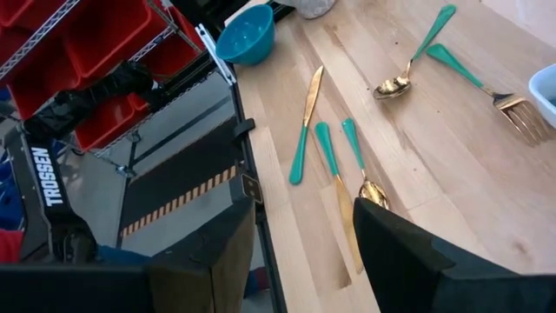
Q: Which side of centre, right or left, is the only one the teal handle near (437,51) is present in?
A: right
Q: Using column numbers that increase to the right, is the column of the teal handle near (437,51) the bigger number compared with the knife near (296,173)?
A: yes
